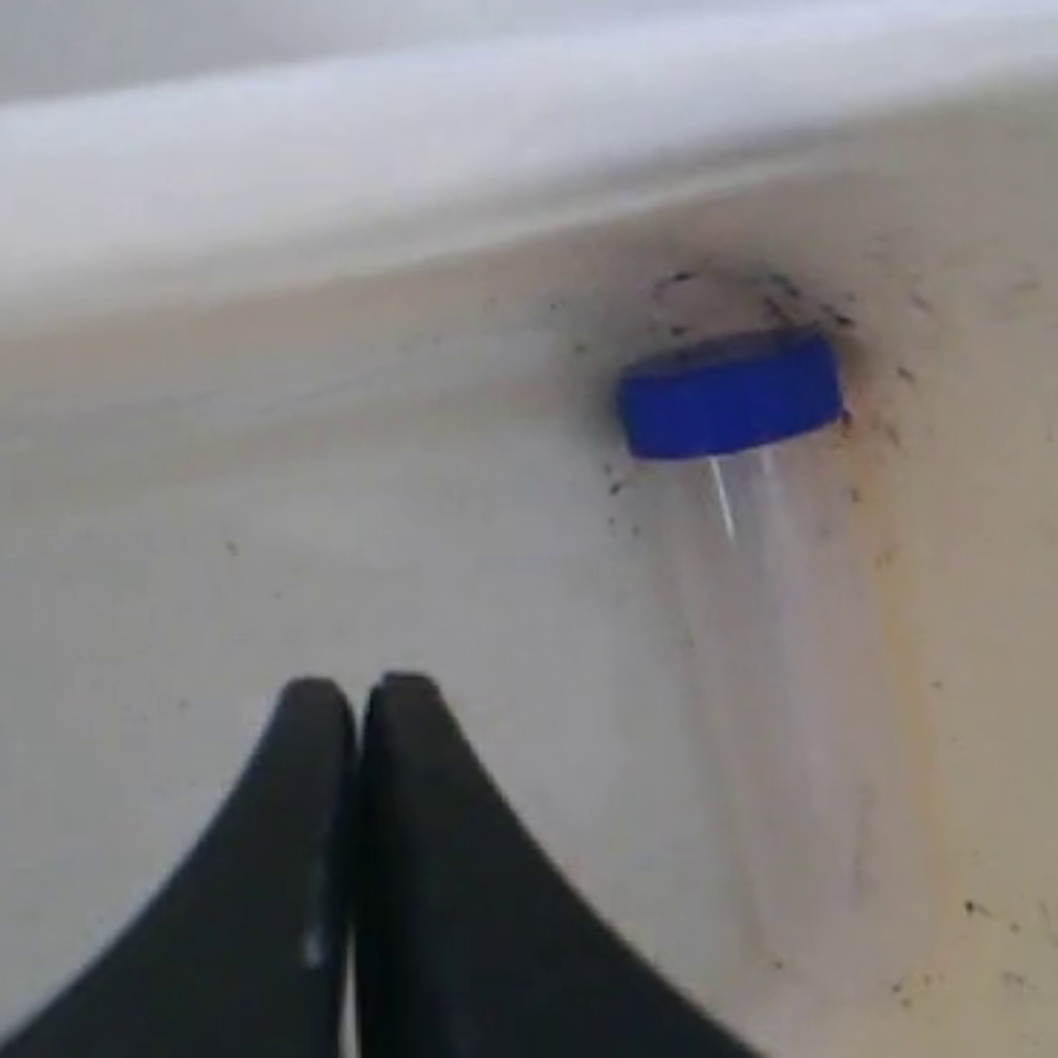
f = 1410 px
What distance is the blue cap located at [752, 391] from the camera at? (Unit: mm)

Depth: 232 mm.

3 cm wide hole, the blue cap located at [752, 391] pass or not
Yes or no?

Yes.

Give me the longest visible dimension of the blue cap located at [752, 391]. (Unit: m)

Probably 0.036 m.

